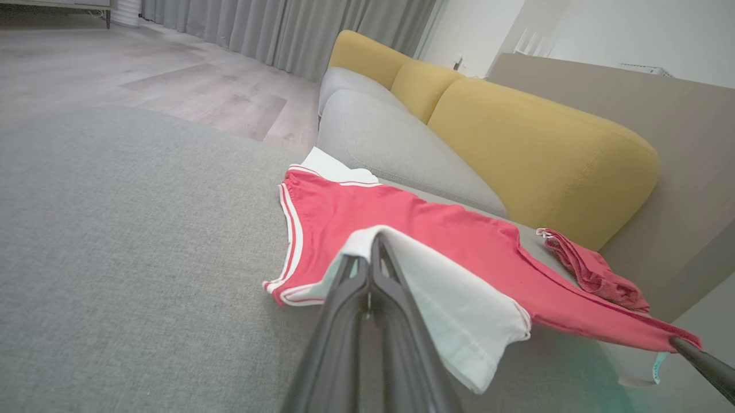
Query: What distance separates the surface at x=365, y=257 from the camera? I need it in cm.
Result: 8.8 cm.
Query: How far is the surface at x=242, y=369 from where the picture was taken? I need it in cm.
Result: 18.3 cm.
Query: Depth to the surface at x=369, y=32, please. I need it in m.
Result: 3.251 m.
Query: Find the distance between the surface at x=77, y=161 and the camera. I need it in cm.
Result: 27.1 cm.
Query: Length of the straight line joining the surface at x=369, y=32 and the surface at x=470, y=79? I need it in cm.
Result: 230.6 cm.
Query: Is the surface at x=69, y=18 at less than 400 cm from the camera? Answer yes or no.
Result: Yes.
